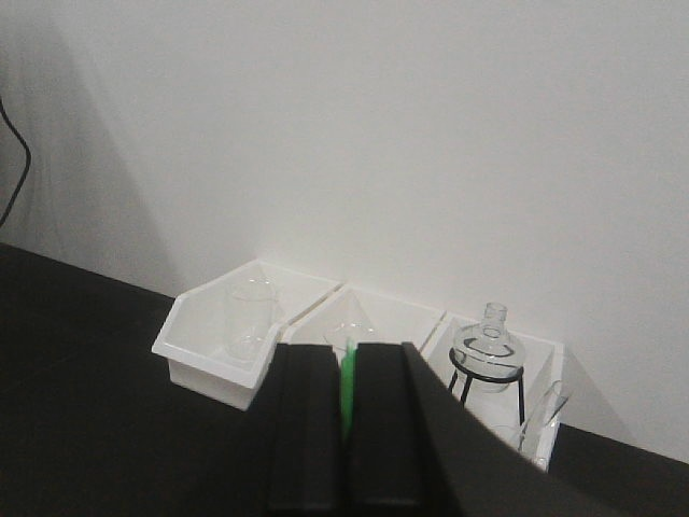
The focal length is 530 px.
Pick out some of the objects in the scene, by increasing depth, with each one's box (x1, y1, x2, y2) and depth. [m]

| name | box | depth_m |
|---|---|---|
| clear glass flask | [453, 303, 526, 392] | 0.578 |
| white plastic bin | [422, 312, 564, 470] | 0.675 |
| white plastic bin | [152, 261, 341, 410] | 0.716 |
| white plastic bin | [282, 285, 444, 359] | 0.777 |
| clear glass beaker | [225, 278, 277, 362] | 0.799 |

